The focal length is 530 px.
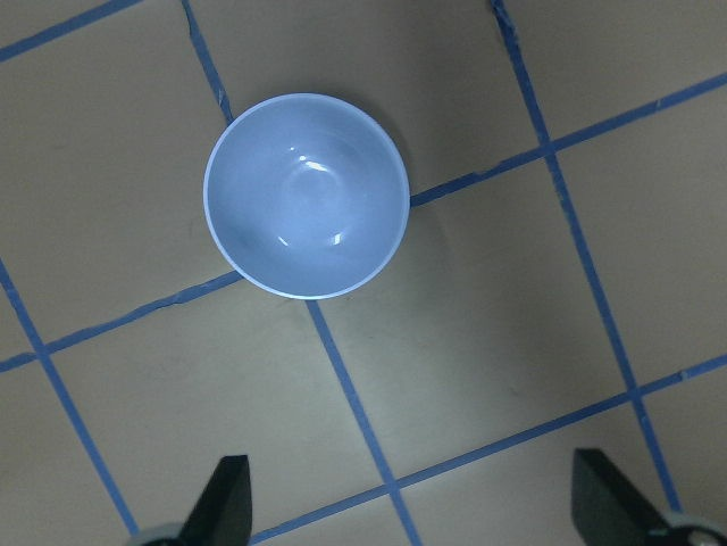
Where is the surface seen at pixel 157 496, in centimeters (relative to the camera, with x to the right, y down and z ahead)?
(-20.5, 21.4, 50.4)

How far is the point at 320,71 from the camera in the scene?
43.6 cm

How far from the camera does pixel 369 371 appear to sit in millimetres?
488

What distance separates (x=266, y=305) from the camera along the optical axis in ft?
1.553

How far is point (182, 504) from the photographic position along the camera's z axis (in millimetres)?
505

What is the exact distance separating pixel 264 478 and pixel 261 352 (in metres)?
0.125

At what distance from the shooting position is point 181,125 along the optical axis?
1.451 ft

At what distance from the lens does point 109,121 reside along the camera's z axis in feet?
1.435

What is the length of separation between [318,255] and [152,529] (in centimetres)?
31.1

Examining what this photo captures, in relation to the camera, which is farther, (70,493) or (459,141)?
(70,493)

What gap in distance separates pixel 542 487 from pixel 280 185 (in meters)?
0.377

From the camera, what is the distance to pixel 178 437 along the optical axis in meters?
0.494

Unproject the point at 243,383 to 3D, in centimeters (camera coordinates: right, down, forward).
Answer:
(-11.8, 10.3, 48.7)

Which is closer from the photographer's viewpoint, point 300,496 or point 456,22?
point 456,22

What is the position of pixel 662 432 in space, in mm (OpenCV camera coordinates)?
(277, 154, 506)

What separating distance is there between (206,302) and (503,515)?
35.1 cm

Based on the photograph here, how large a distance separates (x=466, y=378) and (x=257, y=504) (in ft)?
0.765

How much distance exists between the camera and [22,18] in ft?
1.379

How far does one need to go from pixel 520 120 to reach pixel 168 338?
14.20 inches

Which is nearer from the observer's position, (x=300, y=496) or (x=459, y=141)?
(x=459, y=141)

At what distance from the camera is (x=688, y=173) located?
1.503ft
